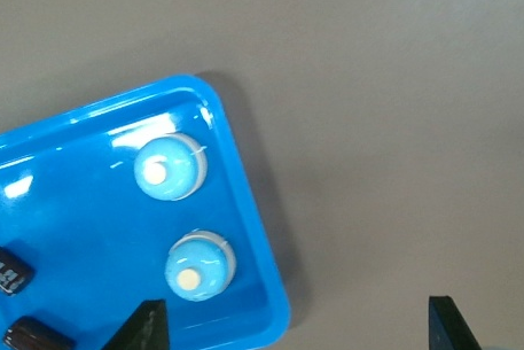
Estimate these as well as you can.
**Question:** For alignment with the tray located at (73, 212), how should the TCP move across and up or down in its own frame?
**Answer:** left 0.241 m; down 0.041 m

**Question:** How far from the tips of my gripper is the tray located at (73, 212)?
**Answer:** 0.370 m

